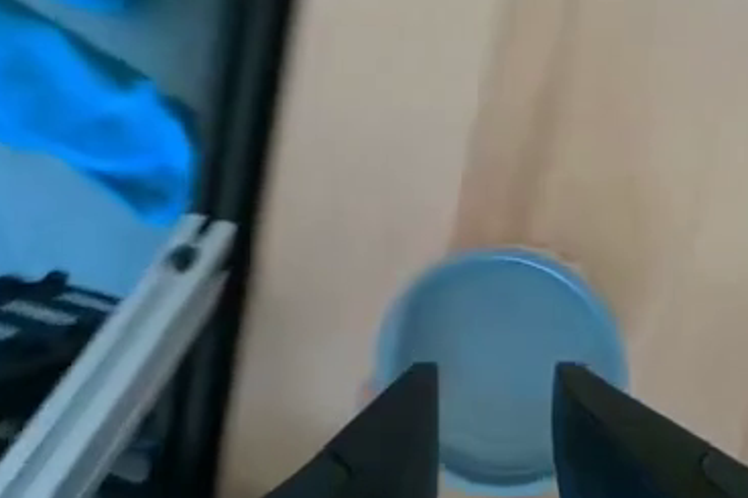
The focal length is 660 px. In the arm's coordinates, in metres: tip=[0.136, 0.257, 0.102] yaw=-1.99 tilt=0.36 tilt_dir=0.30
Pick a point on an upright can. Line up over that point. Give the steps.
Upright can: pixel (501, 368)
Going straight down, the gripper lands at: (538, 330)
Offset right in the picture ~ -0.009 m
Offset up in the picture ~ -0.011 m
Picture right, in the arm's axes = (cos(yaw), sin(yaw)) = (cos(-1.99), sin(-1.99)) = (-0.407, -0.913)
Picture up, in the arm's axes = (-sin(yaw), cos(yaw)) = (0.913, -0.407)
Move = offset right * picture right + offset up * picture up = -0.009 * (-0.407, -0.913) + (-0.011) * (0.913, -0.407) = (-0.006, 0.013) m
Goal = tip + move = (0.136, 0.257) + (-0.006, 0.013) = (0.130, 0.270) m
Length of the move = sqrt((-0.006)**2 + 0.013**2) = 0.014 m
Lined up before moving (within 0.02 m)? 0.014 < 0.02, so yes
